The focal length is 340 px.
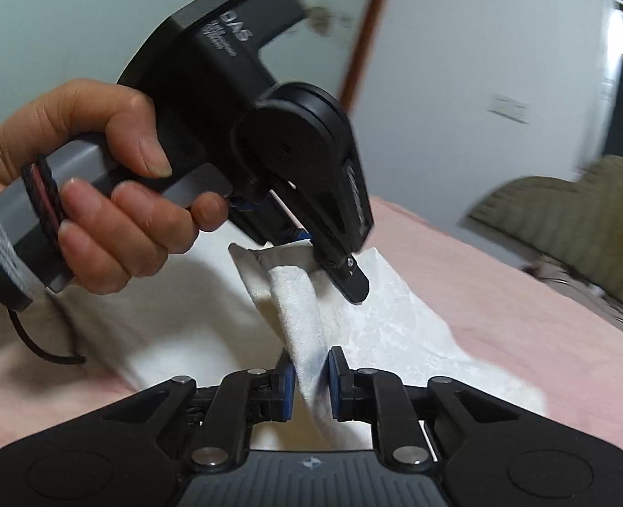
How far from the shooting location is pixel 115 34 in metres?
0.60

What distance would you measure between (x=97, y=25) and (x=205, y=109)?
800 millimetres

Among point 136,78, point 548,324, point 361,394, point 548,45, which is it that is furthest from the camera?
point 548,45

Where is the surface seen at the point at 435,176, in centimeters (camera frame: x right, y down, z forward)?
(55.0, -35.1, 142.1)

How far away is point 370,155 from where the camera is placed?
1557 millimetres

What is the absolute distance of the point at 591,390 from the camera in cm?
23.5

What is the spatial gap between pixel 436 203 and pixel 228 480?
1532 millimetres

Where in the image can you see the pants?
(388, 315)

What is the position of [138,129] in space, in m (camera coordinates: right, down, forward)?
(-0.070, -0.052, 0.119)

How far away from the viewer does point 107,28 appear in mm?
574

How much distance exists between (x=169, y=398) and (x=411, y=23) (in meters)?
1.77

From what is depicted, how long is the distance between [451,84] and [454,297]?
1350 mm

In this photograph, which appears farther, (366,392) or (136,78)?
(136,78)

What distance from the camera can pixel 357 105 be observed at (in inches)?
60.33

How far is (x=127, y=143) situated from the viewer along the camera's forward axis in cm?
11.8

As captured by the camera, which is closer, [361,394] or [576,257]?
[361,394]

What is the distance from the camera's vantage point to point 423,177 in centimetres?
145.0

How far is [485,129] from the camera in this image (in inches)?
49.88
